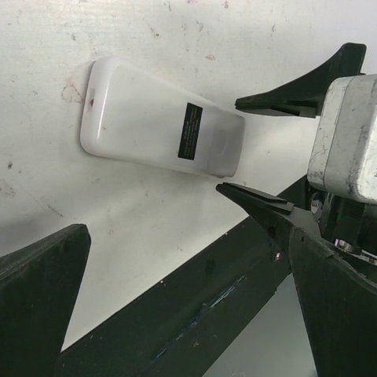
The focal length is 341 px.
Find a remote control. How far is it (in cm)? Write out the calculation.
Location: (160, 129)
Endpoints: (156, 166), (170, 83)
Size in the image = √((170 − 156)² + (166 − 83)²) = 84 px
Physical size ≈ 5.2 cm
Depth = focal length × physical size / size in the image = 341 × 5.2 / 84 = 21.1 cm
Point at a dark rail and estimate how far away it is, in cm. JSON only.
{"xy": [199, 299], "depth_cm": 30.9}
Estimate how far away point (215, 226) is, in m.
0.31
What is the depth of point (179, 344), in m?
0.29
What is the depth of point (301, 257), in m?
0.13
